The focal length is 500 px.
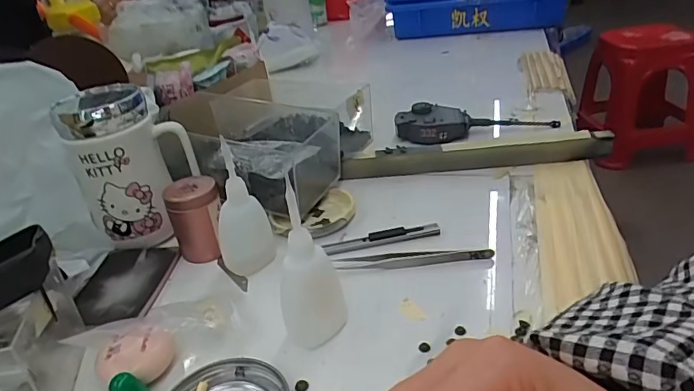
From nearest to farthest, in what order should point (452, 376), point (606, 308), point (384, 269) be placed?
1. point (452, 376)
2. point (606, 308)
3. point (384, 269)

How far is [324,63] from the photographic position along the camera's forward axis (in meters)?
1.048

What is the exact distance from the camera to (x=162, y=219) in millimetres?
455

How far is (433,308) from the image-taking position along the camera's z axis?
0.355 m

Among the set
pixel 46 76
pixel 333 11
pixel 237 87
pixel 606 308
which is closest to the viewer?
pixel 606 308

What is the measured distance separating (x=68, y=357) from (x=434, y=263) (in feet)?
0.889

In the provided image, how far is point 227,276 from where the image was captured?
1.364 feet

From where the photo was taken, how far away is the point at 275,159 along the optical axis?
1.618 ft

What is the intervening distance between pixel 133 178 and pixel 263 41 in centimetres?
57.9

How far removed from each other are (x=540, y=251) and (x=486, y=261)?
0.136 ft

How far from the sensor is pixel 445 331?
0.335m

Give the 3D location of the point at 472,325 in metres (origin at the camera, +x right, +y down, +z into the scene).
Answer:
(0.085, 0.088, 0.339)

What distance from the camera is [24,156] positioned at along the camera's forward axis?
17.87 inches

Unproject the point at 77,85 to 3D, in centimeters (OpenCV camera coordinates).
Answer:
(-24.9, -10.2, 46.3)

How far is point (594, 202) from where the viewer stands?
434 mm

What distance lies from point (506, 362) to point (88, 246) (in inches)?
16.30

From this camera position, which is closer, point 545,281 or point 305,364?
point 305,364

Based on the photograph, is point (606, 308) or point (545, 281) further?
point (545, 281)

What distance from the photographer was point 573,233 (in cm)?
40.1

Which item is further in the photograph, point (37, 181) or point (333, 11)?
point (333, 11)

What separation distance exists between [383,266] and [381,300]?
0.125 feet

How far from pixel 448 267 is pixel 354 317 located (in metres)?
0.090

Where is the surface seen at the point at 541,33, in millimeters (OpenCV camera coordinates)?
(407, -340, 1046)
